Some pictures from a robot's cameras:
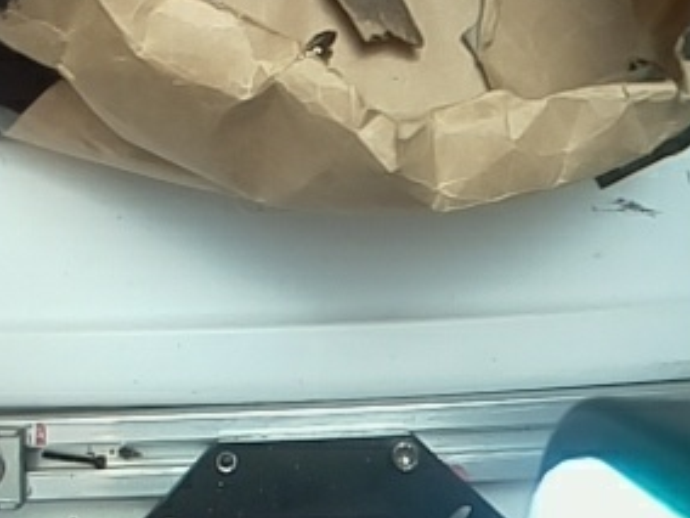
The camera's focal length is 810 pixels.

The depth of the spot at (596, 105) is 193 millimeters.
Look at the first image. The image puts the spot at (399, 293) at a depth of 293 millimeters.
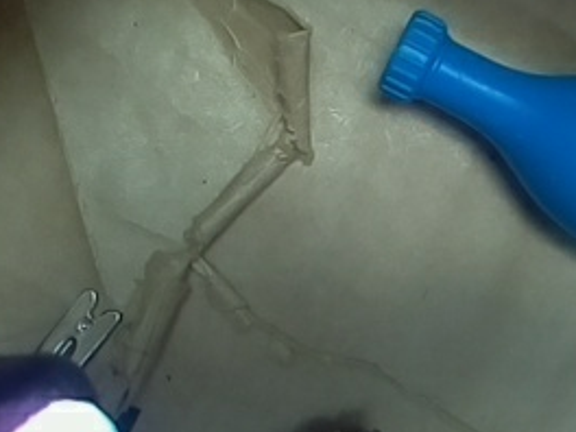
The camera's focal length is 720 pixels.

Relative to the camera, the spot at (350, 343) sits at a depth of 153 millimeters.
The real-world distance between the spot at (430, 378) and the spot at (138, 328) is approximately 61 millimeters.
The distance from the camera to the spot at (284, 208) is 150 millimeters.
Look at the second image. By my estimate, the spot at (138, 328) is 152 millimeters from the camera.
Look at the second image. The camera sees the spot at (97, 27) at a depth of 147 millimeters.
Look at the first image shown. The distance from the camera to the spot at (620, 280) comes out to 304 millimeters.
